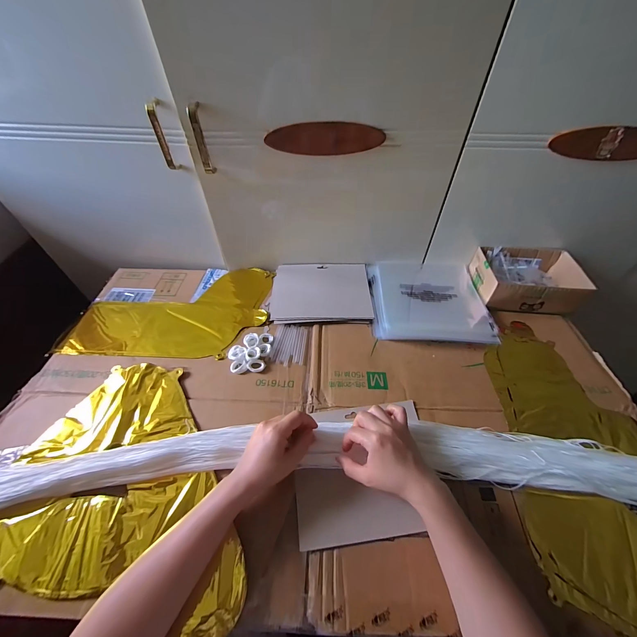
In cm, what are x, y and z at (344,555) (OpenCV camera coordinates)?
(3.2, 28.9, 35.3)

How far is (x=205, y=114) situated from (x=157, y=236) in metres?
0.727

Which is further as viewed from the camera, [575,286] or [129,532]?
[575,286]

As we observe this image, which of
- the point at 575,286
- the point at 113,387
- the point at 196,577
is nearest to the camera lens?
the point at 196,577

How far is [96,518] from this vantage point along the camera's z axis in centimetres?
36.4

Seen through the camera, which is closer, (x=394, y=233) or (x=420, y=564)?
(x=420, y=564)

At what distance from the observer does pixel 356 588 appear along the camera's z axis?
0.336 metres

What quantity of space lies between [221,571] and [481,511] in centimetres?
33.4

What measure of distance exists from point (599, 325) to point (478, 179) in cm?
106.4

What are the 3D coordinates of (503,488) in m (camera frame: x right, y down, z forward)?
(0.251, 0.230, 0.392)

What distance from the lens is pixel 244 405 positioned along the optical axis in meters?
0.463

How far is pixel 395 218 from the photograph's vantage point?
26.50 inches

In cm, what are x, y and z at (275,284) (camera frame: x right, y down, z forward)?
(-9.6, -7.7, 65.2)

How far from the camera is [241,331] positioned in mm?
558

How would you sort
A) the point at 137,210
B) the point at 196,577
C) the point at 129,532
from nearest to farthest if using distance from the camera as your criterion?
the point at 196,577
the point at 129,532
the point at 137,210

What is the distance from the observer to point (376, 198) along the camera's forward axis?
2.209 ft

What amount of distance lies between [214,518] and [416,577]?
0.247 meters

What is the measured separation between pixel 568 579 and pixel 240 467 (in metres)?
0.411

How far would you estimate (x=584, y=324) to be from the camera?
4.189 ft

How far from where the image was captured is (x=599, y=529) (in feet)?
1.226

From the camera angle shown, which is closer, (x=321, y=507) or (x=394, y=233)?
(x=321, y=507)

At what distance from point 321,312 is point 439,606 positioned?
1.579 feet

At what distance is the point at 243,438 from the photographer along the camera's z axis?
413 mm
